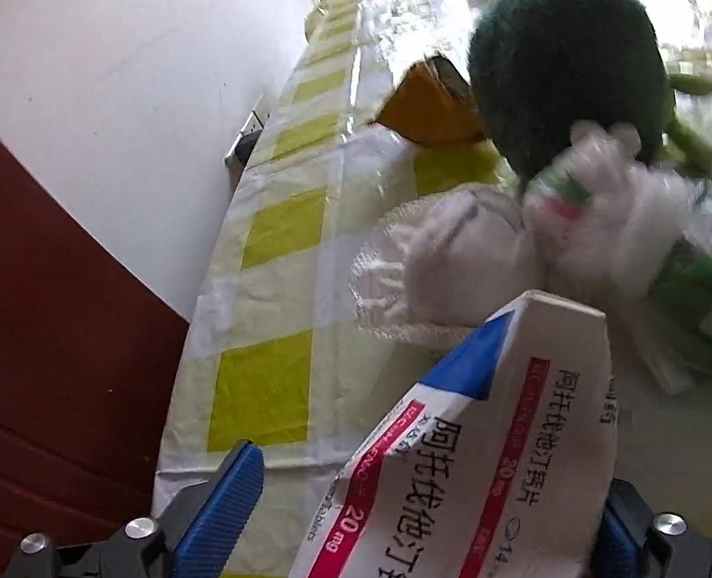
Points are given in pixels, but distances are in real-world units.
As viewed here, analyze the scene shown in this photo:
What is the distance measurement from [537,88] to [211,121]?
0.616m

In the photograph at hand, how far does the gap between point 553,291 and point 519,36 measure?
4.12 inches

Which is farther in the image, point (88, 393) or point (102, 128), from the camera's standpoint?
point (102, 128)

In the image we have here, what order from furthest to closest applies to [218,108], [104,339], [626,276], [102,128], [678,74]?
1. [218,108]
2. [102,128]
3. [104,339]
4. [678,74]
5. [626,276]

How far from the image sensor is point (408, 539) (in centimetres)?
7.6

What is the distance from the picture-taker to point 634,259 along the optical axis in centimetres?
9.8

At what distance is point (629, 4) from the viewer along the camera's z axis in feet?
0.379

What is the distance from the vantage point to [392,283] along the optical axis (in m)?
0.158

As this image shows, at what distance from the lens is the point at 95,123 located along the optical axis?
0.404 metres

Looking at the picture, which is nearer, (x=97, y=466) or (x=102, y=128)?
(x=97, y=466)

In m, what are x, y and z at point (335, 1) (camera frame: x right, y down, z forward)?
(-0.062, -0.617, 0.744)

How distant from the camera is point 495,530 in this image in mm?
73

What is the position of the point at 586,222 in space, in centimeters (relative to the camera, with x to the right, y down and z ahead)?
(6.6, -2.1, 10.8)

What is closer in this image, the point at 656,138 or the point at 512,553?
the point at 512,553

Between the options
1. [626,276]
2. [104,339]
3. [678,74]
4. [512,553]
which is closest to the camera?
[512,553]

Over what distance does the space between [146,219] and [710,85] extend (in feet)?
1.790

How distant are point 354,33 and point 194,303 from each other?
0.420m

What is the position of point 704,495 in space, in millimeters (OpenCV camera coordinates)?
(110, 64, 86)

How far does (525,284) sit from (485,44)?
0.365 feet

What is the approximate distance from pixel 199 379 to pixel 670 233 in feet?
0.709

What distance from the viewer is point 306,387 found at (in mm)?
178

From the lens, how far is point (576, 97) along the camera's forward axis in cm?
13.3

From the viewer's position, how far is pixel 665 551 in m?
0.052
